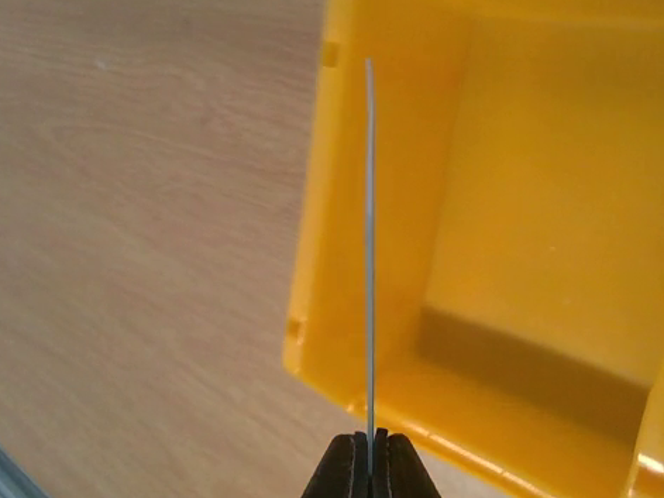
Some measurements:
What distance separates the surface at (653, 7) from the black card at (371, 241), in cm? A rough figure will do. 11 centimetres.
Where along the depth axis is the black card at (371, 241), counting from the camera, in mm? 185 millimetres.
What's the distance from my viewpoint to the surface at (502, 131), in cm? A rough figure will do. 21 centimetres.
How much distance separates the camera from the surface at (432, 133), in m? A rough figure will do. 0.21 metres.
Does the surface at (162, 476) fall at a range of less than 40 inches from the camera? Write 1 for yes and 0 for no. 1
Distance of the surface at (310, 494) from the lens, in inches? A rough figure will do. 3 inches.
